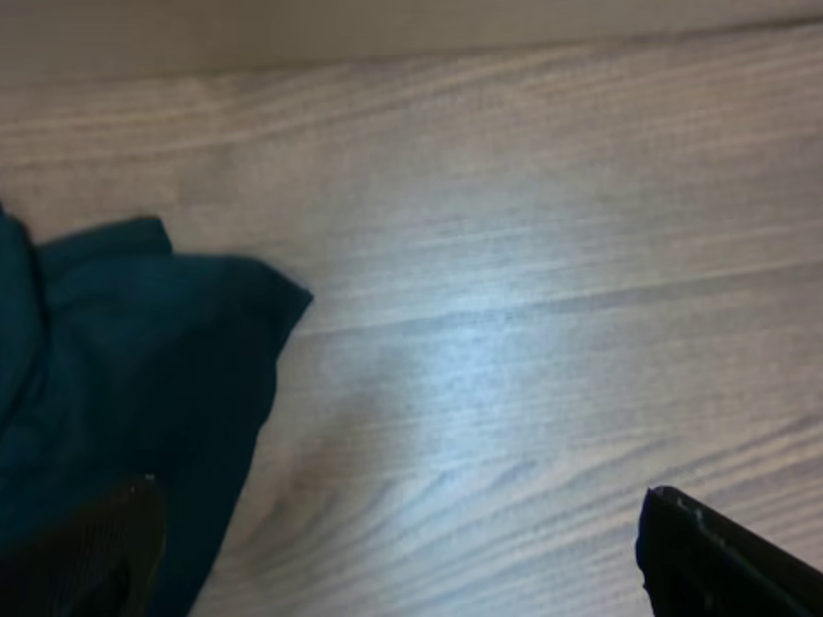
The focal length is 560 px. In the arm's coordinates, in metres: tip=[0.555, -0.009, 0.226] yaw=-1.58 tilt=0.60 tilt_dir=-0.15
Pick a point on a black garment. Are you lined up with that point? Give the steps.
Black garment: pixel (66, 359)
Going straight down, the gripper lands at: (363, 421)
Error right in the image ~ -0.160 m
Error up in the image ~ 0.034 m
Image right, in the arm's axes = (cos(yaw), sin(yaw)) = (cos(-1.58), sin(-1.58)) = (-0.009, -1.000)
Image up, in the arm's axes = (-sin(yaw), cos(yaw)) = (1.000, -0.009)
Move = error right * image right + error up * image up = -0.160 * (-0.009, -1.000) + 0.034 * (1.000, -0.009) = (0.035, 0.160) m
Target = tip + move = (0.555, -0.009) + (0.035, 0.160) = (0.590, 0.151) m
Length of the move = sqrt(0.035**2 + 0.160**2) = 0.164 m
Lined up (within 0.02 m)? 0.164 >= 0.02, so no
